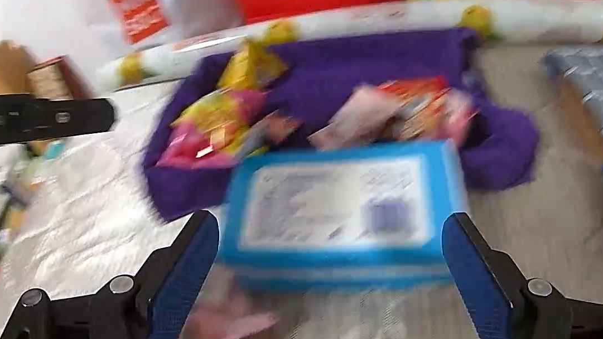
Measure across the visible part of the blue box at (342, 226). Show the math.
Physical size: about 9.5 cm
Edge pixels: (338, 149), (346, 289)
Size in pixels = sqrt((346 - 338)^2 + (289 - 149)^2) = 140 px
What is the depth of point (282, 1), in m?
0.447
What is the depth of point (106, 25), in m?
0.448
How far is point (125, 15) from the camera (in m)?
0.432
